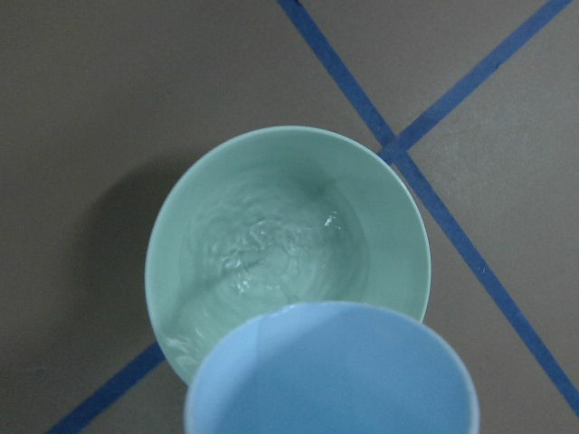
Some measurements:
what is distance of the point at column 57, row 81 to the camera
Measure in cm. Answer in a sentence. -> The camera is separated from the point at column 57, row 81 by 19.2 centimetres.
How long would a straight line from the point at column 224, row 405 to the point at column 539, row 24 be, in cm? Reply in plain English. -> Straight-line distance, the point at column 224, row 405 to the point at column 539, row 24: 27.1 centimetres.
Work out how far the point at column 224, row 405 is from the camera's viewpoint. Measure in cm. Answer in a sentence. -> The camera depth at the point at column 224, row 405 is 15.5 centimetres.
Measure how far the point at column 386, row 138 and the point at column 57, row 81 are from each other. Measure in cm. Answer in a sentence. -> Going straight from the point at column 386, row 138 to the point at column 57, row 81 covers 16.6 centimetres.
